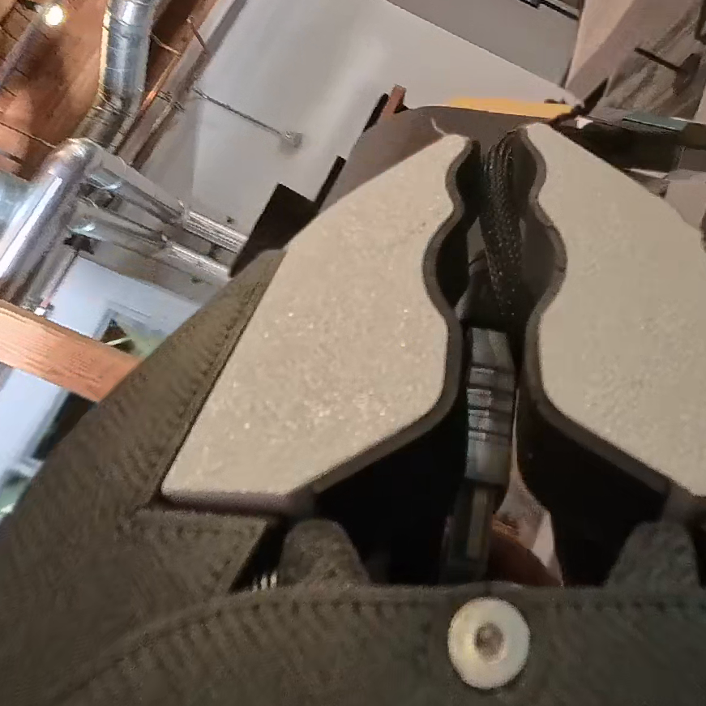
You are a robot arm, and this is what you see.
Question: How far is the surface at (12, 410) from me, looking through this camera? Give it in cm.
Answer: Depth: 431.8 centimeters.

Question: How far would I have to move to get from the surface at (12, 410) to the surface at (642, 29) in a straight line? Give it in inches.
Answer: 181.3 inches or so.

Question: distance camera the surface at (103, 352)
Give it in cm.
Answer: That's 298.5 centimeters.

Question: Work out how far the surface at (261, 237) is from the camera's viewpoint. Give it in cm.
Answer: 202.9 centimeters, roughly.

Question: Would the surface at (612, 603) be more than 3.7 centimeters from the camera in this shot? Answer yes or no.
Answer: yes

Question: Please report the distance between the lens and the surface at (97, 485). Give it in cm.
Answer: Around 7.6 centimeters.

